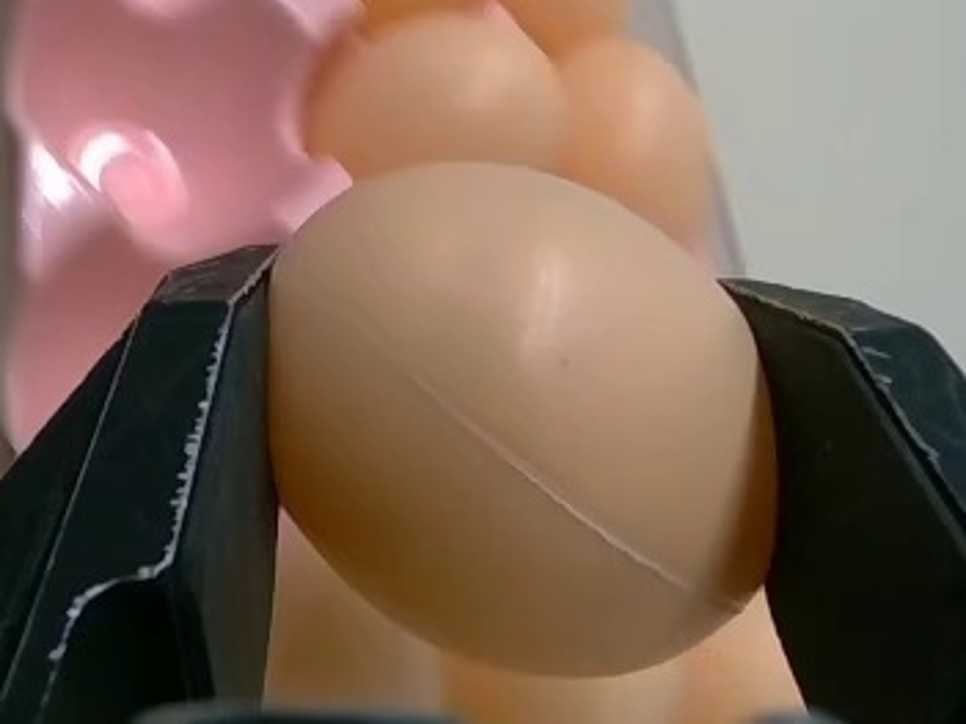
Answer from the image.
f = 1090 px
The egg at 524,447 — how wide is it in reality?
a: 7.6 cm b: 3.9 cm c: 2.0 cm d: 1.0 cm
Answer: b
